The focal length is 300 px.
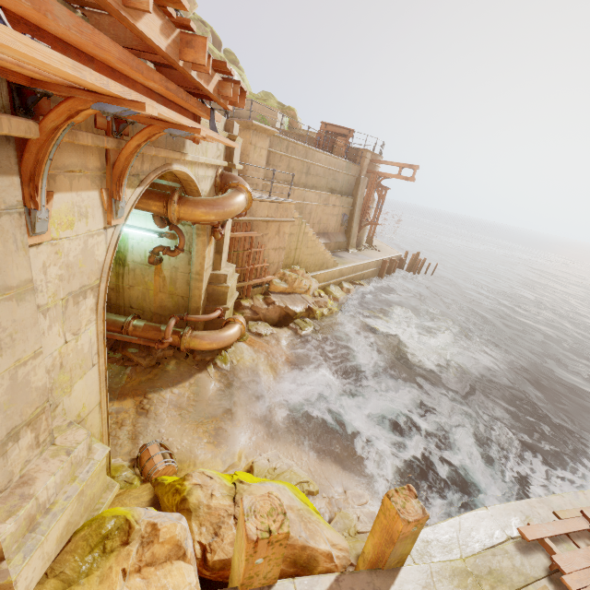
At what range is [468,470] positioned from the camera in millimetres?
8305

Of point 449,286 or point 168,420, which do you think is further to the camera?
point 449,286

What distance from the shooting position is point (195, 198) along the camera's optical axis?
20.0 feet

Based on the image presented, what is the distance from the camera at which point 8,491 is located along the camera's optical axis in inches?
102

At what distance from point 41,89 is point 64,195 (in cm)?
96

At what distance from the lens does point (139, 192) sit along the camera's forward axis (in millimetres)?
4008

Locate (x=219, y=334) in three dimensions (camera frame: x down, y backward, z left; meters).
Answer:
(1.08, -8.12, 2.07)

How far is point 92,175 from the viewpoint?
3.12 metres

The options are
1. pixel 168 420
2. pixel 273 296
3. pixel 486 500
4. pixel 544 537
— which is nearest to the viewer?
pixel 544 537

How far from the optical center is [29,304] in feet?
7.98

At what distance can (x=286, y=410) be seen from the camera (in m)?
8.31

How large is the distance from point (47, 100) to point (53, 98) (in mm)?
105

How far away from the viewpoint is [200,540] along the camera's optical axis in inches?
144

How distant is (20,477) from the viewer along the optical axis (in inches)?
106

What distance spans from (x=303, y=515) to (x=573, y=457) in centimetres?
1051

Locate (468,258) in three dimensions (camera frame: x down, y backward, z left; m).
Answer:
(-6.17, -49.97, -29.43)

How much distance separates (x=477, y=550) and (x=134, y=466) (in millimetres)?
6242

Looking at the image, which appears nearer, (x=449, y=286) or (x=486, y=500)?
(x=486, y=500)

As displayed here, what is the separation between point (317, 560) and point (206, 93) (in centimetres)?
668

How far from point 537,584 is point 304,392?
19.9ft

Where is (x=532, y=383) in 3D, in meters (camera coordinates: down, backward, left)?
(4.24, -14.20, -11.43)

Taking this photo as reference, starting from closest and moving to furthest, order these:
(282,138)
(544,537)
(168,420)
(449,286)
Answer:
(544,537)
(168,420)
(282,138)
(449,286)
